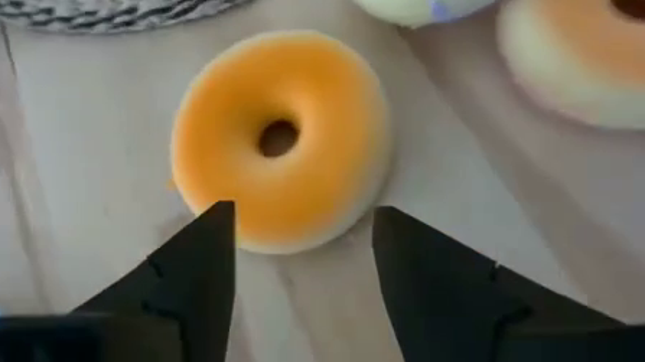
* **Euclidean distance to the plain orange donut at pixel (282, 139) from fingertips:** 7.4 centimetres.
